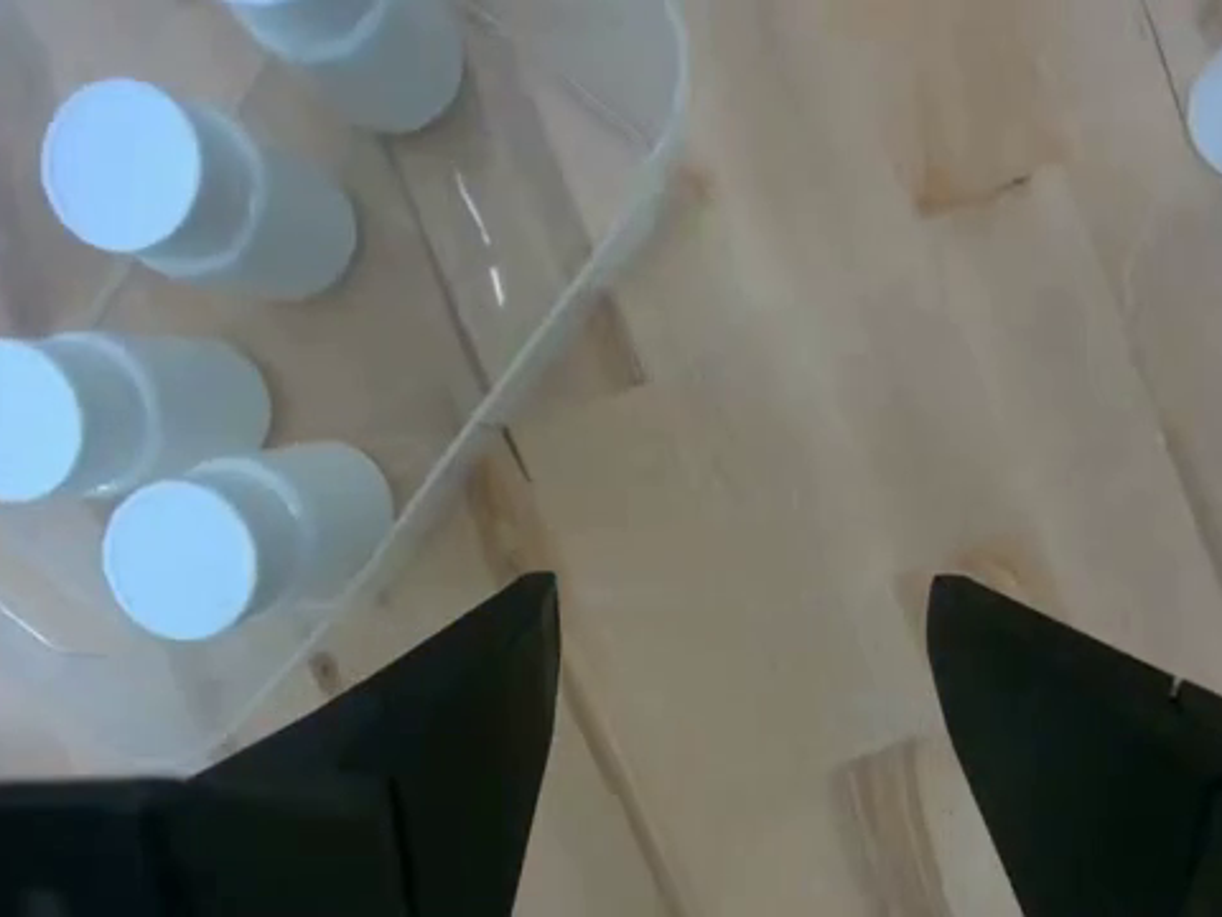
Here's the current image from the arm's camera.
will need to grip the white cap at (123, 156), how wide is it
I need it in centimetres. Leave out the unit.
3.5
